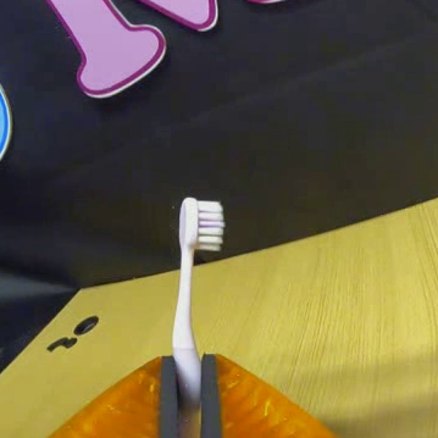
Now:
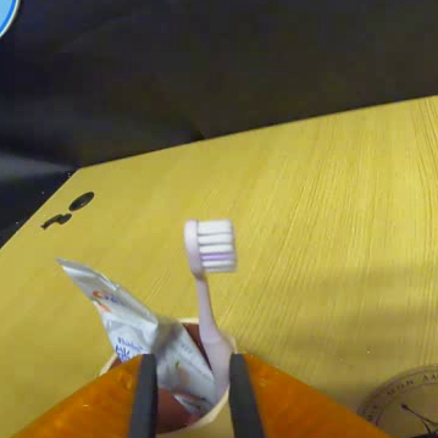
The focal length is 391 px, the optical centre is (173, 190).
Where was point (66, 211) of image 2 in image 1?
[71, 335]
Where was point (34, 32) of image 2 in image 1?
[28, 161]
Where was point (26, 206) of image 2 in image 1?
[29, 324]
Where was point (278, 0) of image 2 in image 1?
[270, 124]
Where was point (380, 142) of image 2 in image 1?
[381, 257]
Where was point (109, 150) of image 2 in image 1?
[110, 273]
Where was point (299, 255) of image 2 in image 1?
[311, 388]
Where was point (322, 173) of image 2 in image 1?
[327, 297]
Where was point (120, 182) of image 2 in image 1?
[124, 307]
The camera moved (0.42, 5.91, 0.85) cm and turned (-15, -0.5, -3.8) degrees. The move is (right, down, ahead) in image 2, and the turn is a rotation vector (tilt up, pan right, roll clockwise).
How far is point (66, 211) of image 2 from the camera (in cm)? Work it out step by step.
Same point in image 1: (71, 335)
Lens distortion: too large to triangulate
Estimated depth ≈ 64.2 cm
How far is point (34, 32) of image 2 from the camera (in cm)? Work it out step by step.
Same point in image 1: (28, 161)
Lens distortion: too large to triangulate
Estimated depth ≈ 51.6 cm
